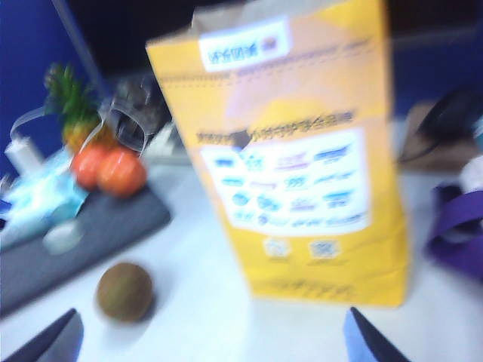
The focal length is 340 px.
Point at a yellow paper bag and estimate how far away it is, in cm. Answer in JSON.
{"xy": [275, 90], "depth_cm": 21.1}
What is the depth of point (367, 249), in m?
0.284
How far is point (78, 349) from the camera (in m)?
0.088
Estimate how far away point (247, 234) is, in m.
0.308
